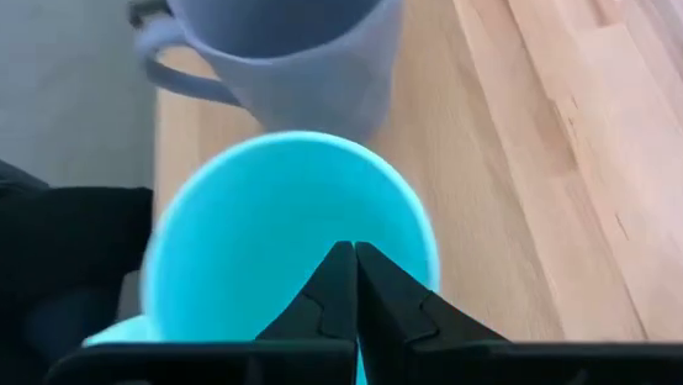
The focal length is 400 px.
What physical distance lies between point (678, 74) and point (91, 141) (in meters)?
1.678

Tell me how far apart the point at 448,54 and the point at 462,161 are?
6.8 centimetres

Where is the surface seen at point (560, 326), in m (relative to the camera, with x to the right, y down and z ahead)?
(0.098, 0.060, 0.184)

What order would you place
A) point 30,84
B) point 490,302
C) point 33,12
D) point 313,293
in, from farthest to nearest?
1. point 33,12
2. point 30,84
3. point 490,302
4. point 313,293

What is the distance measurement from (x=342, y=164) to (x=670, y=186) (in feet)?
1.123

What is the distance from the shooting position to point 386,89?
0.200 metres

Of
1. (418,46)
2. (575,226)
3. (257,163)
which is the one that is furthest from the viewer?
(575,226)

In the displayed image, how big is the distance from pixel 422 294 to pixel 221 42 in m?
0.135

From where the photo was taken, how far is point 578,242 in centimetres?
33.4

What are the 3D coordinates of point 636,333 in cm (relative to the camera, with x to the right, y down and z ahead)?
(21.9, 10.5, 30.7)

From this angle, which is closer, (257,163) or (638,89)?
(257,163)

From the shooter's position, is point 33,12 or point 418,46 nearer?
point 418,46

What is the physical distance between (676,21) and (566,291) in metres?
0.286

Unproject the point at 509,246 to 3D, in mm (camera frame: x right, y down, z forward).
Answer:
(81, 26, 198)

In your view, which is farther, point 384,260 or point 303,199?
point 303,199

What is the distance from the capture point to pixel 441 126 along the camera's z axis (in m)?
0.224

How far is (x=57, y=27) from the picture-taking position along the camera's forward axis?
172.0 cm

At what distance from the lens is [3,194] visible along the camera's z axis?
2.400 ft

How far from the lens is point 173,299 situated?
11.6cm

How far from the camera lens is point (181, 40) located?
157 millimetres

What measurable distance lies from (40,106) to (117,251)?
1310mm

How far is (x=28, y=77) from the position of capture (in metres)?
1.641

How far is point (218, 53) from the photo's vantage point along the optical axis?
0.139 metres
